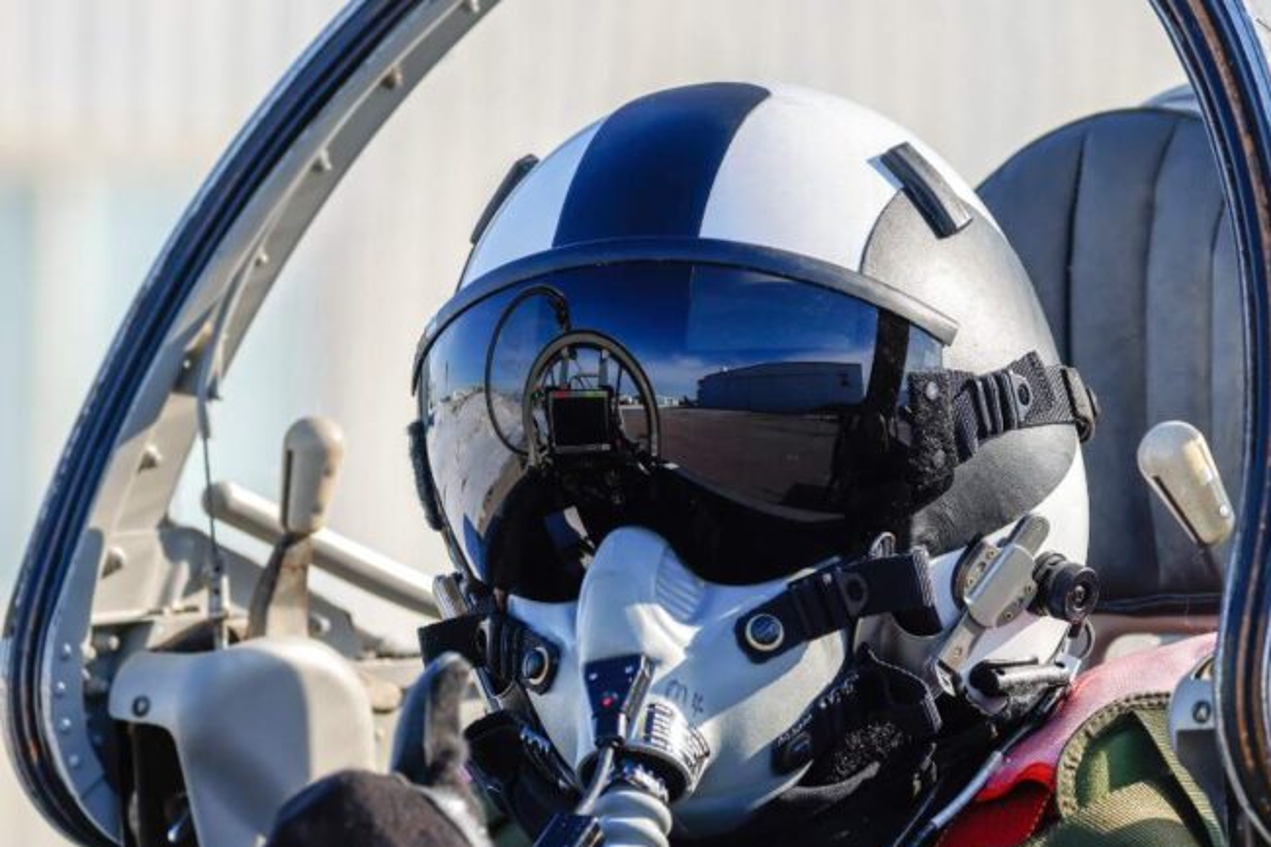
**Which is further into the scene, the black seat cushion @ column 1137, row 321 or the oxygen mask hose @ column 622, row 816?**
The black seat cushion

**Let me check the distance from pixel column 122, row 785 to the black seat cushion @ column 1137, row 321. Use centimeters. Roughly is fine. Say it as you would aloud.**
Fifty-nine centimetres

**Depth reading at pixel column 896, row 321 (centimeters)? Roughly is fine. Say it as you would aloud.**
One hundred fifty-three centimetres

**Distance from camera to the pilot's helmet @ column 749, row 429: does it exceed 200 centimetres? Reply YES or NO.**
NO

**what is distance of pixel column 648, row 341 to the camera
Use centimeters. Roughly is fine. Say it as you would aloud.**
One hundred fifty-two centimetres

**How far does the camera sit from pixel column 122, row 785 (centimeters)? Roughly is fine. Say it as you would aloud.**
One hundred eighty-one centimetres

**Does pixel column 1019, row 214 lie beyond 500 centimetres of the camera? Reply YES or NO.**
NO

